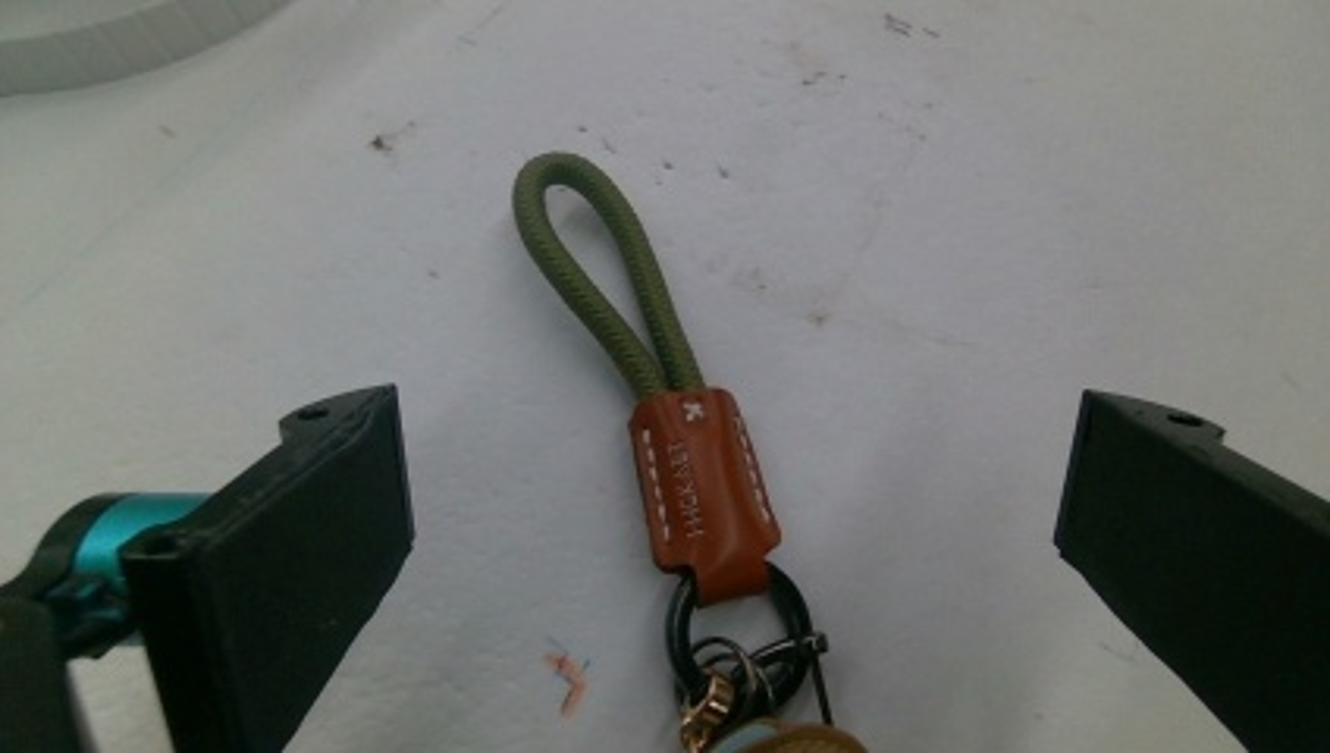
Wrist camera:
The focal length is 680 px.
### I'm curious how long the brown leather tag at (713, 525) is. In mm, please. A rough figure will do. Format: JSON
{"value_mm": 39}

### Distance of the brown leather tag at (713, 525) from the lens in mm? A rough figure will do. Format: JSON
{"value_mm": 123}

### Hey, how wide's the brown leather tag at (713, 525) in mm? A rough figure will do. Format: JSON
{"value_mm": 23}

